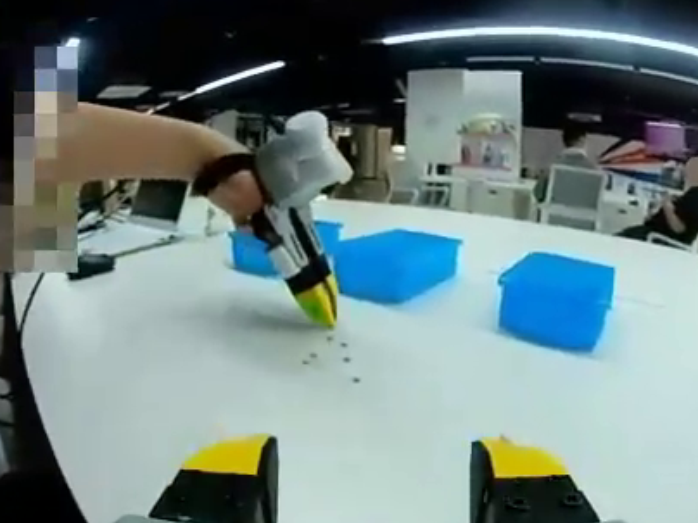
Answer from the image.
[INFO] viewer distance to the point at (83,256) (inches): 20.7
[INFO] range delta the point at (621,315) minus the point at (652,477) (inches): 9.2
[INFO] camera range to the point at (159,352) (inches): 12.0
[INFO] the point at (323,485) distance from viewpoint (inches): 6.8
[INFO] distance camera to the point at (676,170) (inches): 80.9
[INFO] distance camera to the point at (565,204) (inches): 90.9
